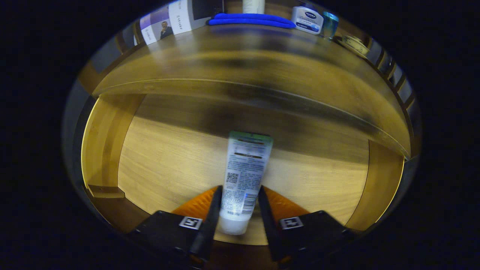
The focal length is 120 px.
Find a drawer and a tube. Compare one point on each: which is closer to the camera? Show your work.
Drawer: pixel (158, 168), depth ~ 15.0 cm
Tube: pixel (245, 176), depth ~ 11.1 cm
Compare the depths: 11.1 < 15.0
Closer: tube
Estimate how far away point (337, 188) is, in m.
0.148
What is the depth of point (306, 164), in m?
0.158
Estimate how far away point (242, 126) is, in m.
0.170
